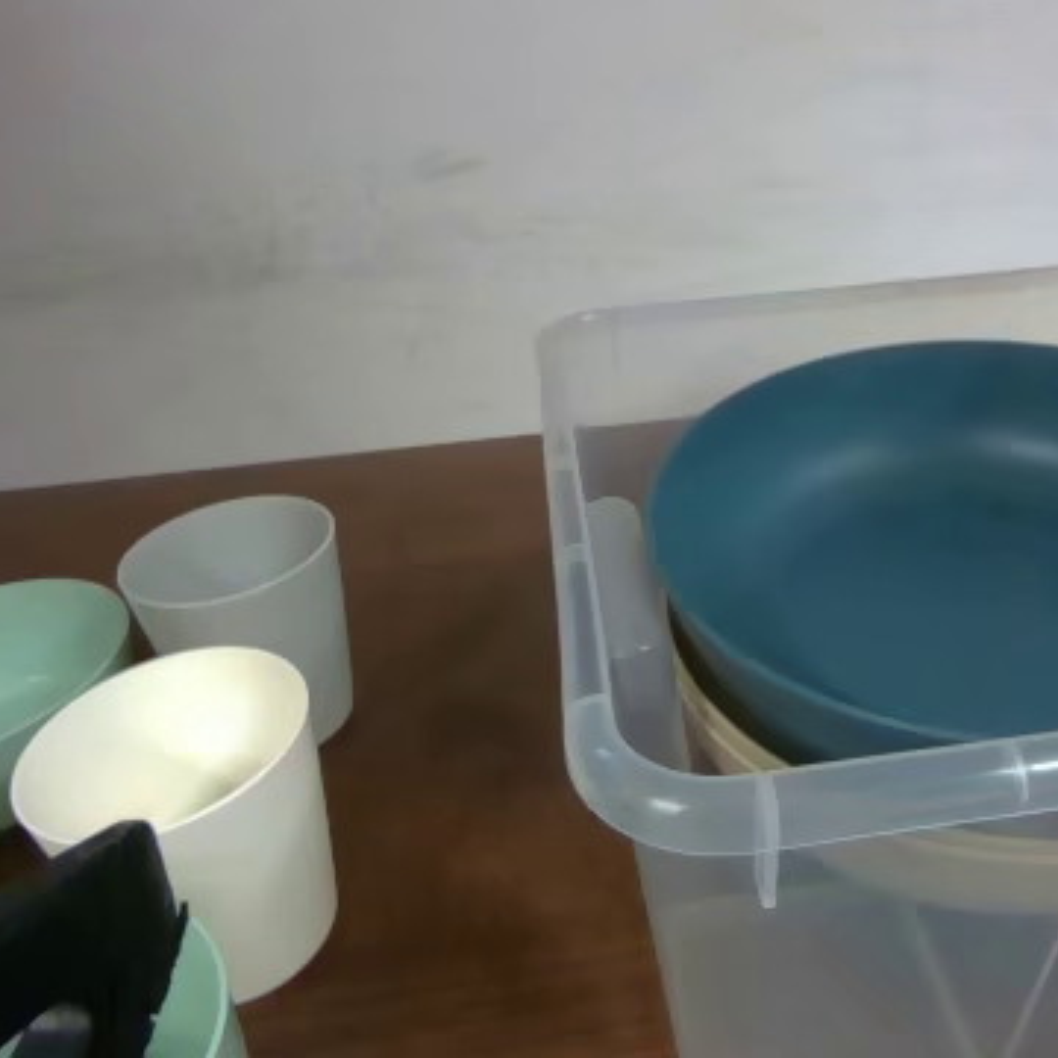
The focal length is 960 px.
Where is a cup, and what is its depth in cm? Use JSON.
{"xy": [174, 750], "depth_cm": 29.2}
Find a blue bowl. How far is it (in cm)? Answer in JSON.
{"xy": [906, 465], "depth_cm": 33.9}
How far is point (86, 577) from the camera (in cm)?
50.3
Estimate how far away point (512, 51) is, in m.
0.512
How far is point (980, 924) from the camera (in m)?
0.196
